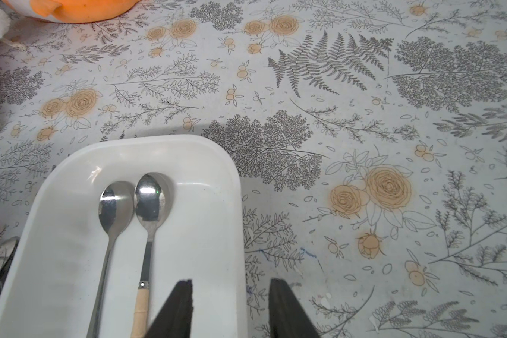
Suppose the arm on whichever side of the frame is closer handles the wooden-handled spoon at x=152, y=199. Is that the left-side arm?
[1] yes
[2] no
[1]
To get the silver spoon at x=112, y=207 centred in the shot as soon as possible, should the camera turn left or right?
[1] left
[2] right
[1]
In the camera image, which side of the wooden-handled spoon at x=152, y=199, left or right, is the one nearer the gripper?
[1] left
[2] right
[2]
